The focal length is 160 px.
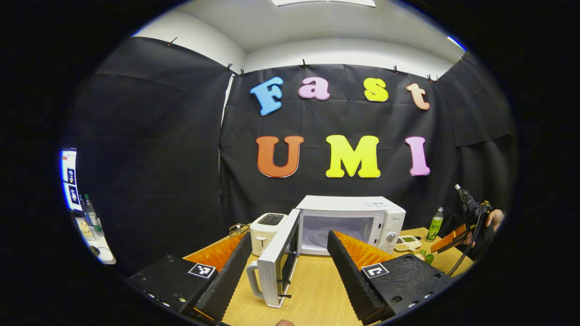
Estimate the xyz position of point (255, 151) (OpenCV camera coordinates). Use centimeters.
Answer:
(-22.1, -8.3, 96.2)

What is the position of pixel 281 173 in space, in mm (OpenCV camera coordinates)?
(-52, 70, 918)

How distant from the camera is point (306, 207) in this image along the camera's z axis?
51.2 cm

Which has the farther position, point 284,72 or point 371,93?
point 284,72

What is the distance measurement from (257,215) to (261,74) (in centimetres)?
120.7

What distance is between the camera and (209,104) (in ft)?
2.833

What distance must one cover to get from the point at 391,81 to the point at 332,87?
0.485 m

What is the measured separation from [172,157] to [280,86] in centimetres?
89.2

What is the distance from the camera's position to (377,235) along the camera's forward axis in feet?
1.358

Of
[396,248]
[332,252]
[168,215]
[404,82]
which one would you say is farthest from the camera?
[404,82]

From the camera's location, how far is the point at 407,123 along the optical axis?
2.505ft

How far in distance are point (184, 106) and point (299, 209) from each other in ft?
2.972

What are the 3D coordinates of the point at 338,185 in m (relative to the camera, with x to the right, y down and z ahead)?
(0.283, 0.147, 0.856)

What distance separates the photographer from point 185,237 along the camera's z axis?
65.4cm

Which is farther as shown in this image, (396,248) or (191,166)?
(191,166)

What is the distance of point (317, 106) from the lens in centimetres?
92.6

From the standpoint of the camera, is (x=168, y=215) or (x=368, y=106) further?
(x=368, y=106)

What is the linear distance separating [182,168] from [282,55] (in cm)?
142.1

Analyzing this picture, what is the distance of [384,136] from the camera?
812 mm

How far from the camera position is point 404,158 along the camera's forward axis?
0.749 m

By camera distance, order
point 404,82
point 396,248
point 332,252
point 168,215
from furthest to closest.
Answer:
point 404,82, point 168,215, point 396,248, point 332,252

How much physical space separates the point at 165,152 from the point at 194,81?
56.1 cm

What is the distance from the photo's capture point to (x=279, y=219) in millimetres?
593
